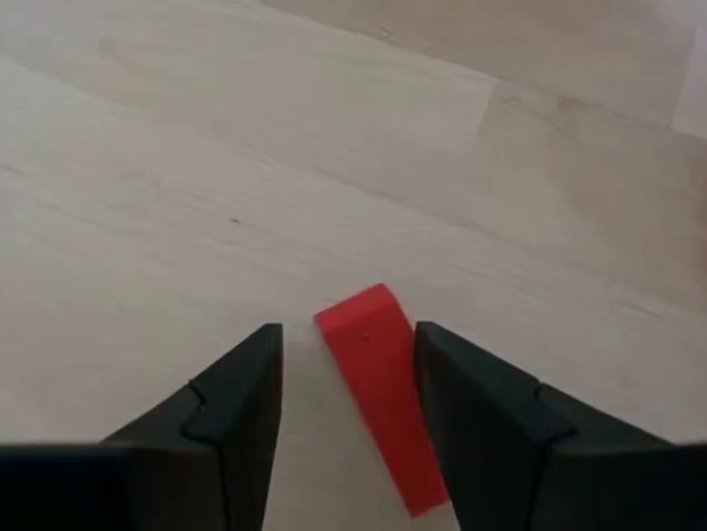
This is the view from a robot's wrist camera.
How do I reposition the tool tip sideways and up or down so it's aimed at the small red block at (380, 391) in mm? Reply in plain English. The sideways and vertical offset from the gripper's axis to the small red block at (380, 391) is 6 mm right and 12 mm down.
